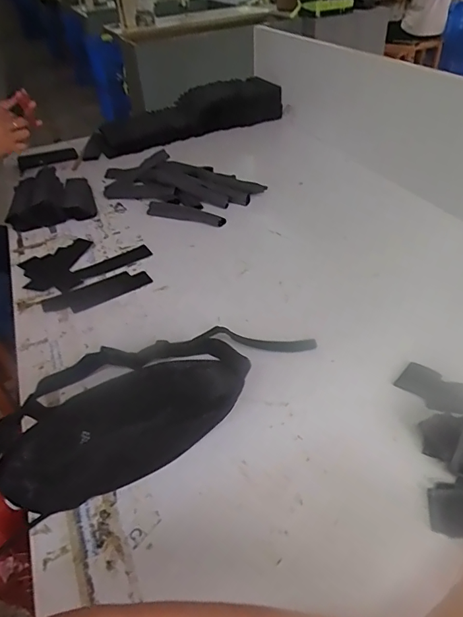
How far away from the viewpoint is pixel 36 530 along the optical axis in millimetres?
489

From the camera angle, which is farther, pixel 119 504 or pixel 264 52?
pixel 264 52

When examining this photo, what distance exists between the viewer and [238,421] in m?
0.565

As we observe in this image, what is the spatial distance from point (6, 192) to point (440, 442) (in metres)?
1.531

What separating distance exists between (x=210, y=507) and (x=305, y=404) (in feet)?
0.592

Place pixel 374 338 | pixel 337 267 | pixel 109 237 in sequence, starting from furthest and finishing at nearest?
pixel 109 237, pixel 337 267, pixel 374 338

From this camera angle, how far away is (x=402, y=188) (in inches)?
42.79

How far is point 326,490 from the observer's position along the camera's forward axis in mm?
497

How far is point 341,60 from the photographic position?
50.91 inches

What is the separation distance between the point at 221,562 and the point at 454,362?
0.404 m

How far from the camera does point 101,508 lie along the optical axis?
50.0cm

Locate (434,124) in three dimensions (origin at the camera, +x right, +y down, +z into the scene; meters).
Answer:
(0.533, -0.483, 1.174)

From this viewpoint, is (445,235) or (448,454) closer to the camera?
(448,454)

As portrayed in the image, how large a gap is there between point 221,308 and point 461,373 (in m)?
0.366

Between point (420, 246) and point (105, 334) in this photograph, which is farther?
point (420, 246)

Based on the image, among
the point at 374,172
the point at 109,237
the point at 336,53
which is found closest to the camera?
the point at 109,237

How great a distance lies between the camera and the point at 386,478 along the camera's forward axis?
50.4cm

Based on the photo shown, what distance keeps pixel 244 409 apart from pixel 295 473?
0.103 metres

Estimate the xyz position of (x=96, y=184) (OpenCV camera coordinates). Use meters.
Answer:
(-0.366, -0.337, 1.211)

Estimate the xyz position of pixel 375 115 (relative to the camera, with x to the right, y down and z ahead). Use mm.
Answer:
(402, -540, 1244)

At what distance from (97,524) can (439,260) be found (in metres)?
0.703

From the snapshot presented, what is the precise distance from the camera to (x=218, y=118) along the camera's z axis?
143.8 centimetres

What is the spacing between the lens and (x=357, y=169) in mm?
1163
